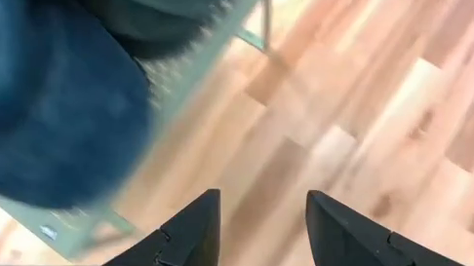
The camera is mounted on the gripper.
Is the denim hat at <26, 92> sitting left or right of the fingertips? left
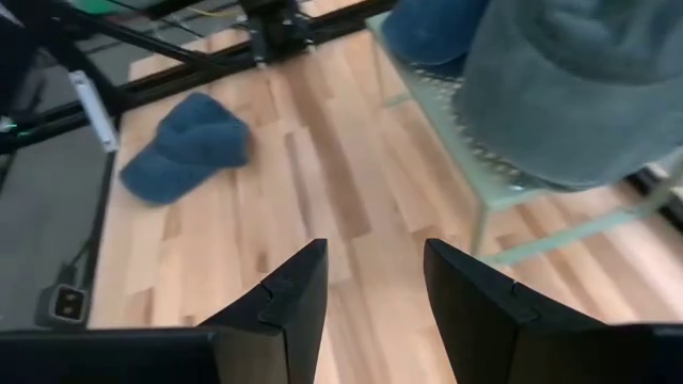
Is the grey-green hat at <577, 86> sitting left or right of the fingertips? right
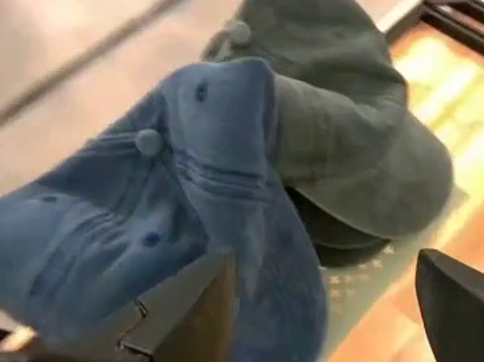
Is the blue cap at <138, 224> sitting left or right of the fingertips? left
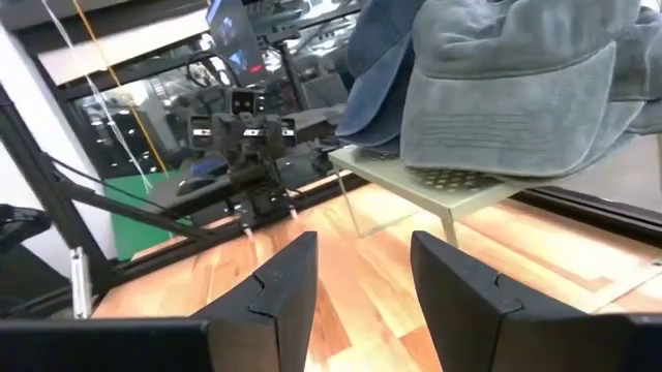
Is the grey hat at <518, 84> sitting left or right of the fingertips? right
